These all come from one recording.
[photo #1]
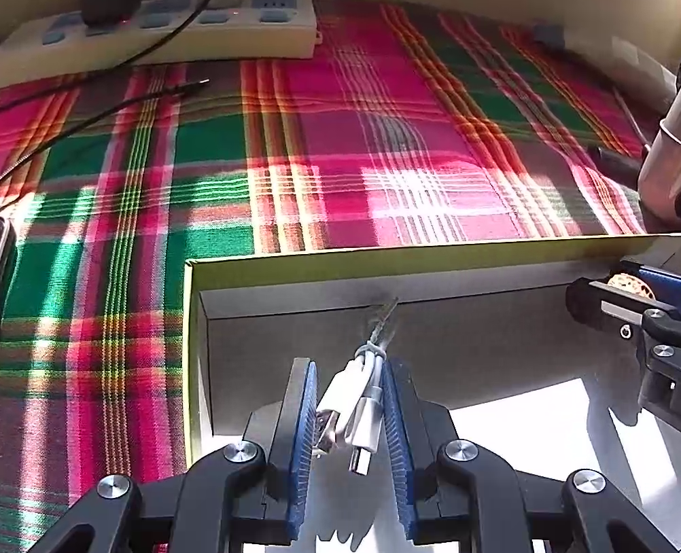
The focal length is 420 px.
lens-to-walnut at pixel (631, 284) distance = 14.9 centimeters
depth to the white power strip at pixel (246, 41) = 24.2 centimeters
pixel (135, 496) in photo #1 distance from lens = 6.4 centimeters
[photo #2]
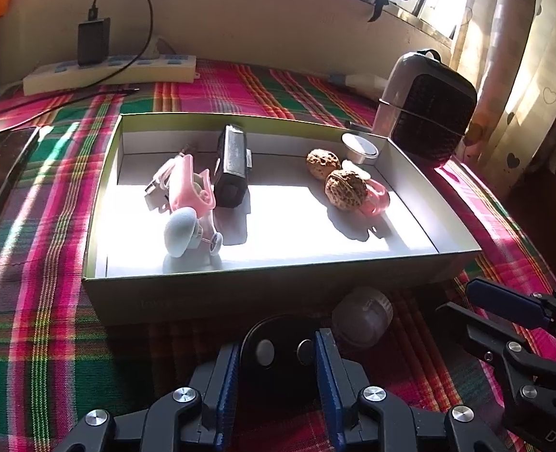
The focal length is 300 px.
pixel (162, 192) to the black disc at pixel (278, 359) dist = 13.2 centimeters
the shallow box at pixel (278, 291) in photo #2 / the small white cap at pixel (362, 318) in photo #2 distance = 4.1 centimeters
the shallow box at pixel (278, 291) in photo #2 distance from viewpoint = 13.0 centimeters
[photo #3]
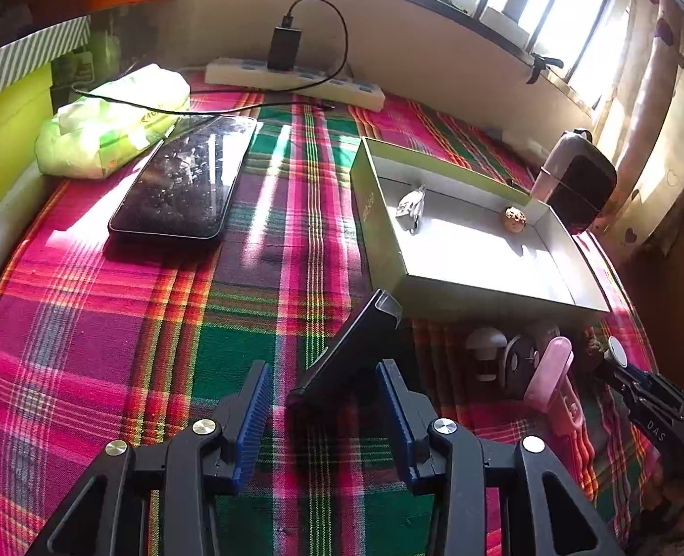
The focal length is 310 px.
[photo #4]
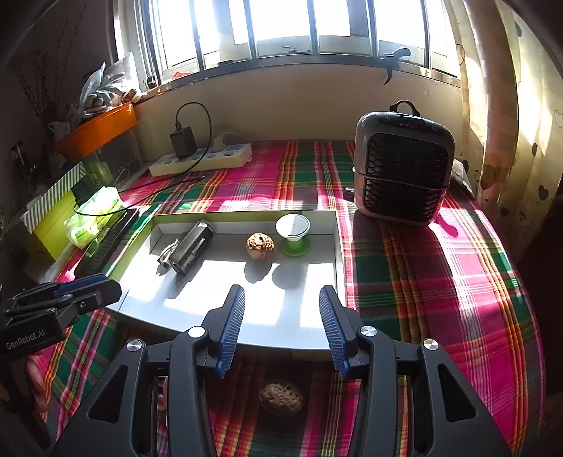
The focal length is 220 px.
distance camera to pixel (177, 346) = 6.7 centimeters
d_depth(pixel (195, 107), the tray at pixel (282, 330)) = 29.1 centimeters
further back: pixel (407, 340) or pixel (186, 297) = Pixel (186, 297)
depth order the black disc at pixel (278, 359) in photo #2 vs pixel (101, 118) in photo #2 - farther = Pixel (101, 118) in photo #2
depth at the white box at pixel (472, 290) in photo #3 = 15.4 centimeters
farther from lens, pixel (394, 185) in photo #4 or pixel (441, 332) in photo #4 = Pixel (394, 185) in photo #4
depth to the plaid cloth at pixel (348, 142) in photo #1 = 21.2 centimeters
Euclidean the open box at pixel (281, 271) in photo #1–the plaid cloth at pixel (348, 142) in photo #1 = 11.1 centimeters
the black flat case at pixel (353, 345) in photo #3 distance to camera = 12.8 centimeters
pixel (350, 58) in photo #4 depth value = 33.8 centimeters
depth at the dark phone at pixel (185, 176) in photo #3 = 18.0 centimeters
